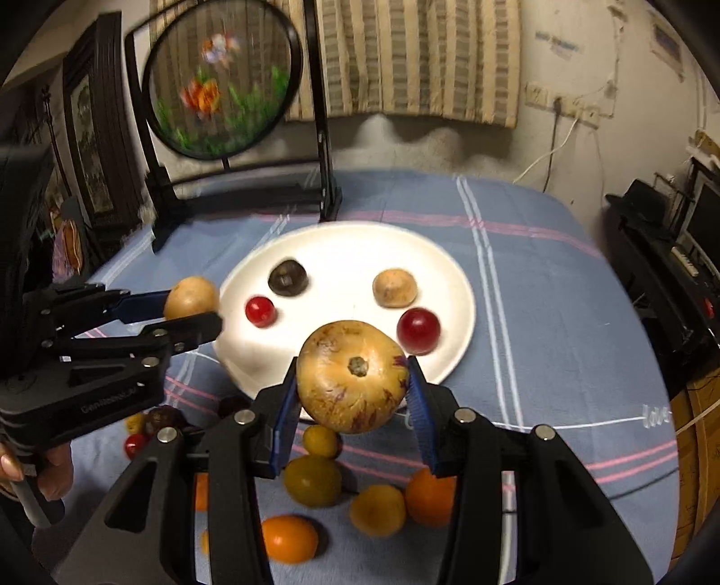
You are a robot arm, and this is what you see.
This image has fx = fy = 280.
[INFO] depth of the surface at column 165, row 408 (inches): 8
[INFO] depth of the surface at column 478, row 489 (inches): 2
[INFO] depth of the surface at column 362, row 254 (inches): 13
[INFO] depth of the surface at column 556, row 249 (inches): 12
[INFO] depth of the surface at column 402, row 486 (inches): 6
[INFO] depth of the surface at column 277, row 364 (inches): 9
